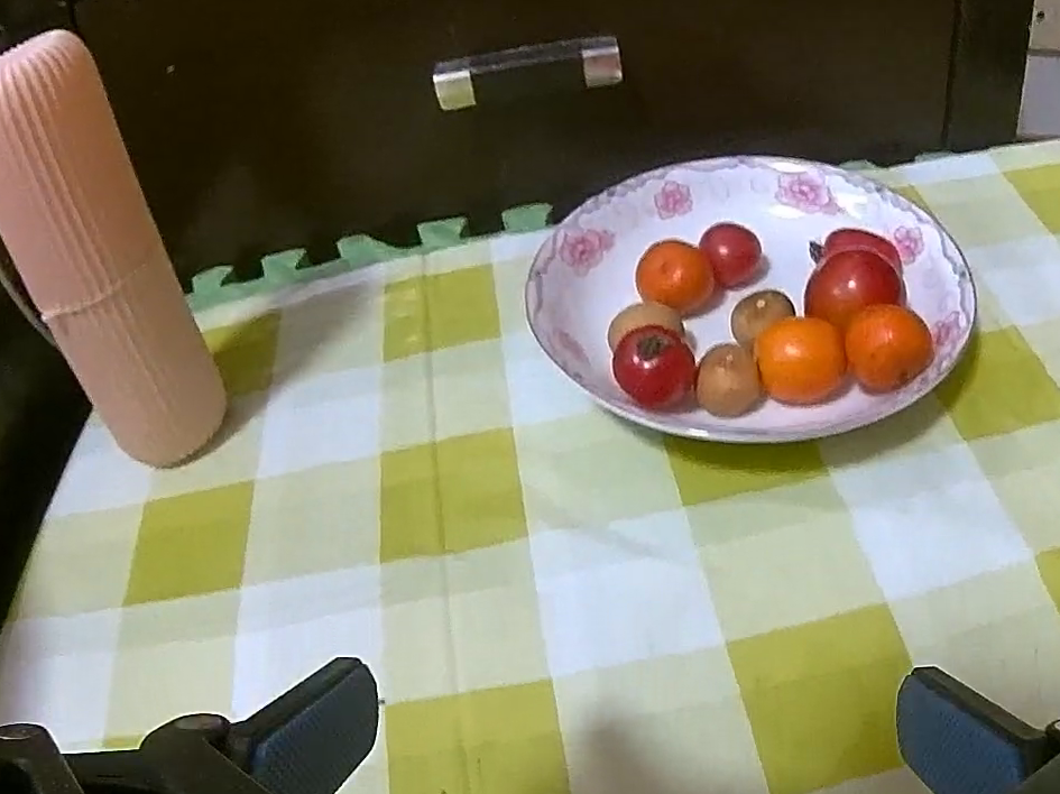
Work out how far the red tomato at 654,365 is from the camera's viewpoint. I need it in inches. 11.5
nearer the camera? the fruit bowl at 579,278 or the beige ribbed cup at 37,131 beige ribbed cup
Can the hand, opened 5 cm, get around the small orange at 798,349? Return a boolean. true
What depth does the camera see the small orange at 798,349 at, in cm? 30.0
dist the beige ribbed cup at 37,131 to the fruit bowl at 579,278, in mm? 233
